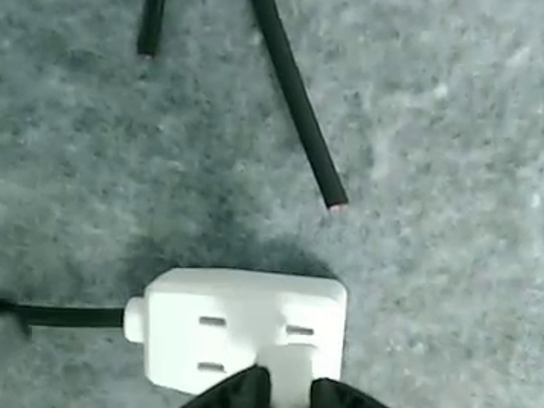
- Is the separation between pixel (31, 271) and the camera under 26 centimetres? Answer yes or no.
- Yes
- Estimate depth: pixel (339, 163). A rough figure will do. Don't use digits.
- Eighteen centimetres
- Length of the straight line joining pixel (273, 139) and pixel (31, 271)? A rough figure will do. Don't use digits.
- Eight centimetres
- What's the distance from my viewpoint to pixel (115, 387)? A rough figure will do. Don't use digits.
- Nineteen centimetres
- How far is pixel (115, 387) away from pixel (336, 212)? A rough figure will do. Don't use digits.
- Eight centimetres
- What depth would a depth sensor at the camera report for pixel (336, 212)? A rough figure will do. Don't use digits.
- Eighteen centimetres
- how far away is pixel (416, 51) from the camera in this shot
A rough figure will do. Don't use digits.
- Seventeen centimetres
